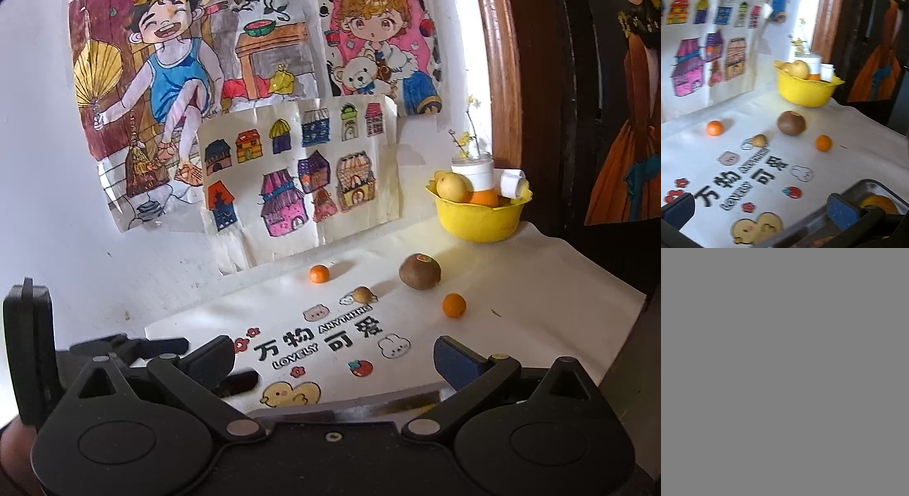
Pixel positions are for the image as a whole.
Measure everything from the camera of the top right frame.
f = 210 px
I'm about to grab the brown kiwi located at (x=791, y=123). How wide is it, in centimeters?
6.7 centimeters.
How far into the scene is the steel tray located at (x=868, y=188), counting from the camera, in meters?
0.336 meters.
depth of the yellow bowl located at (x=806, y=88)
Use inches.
21.1 inches.
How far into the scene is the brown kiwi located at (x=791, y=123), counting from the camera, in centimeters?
43.9 centimeters.
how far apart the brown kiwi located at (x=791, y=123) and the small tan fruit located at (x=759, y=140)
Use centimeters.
8.7 centimeters.
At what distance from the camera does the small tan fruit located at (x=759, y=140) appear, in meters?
0.399 meters.
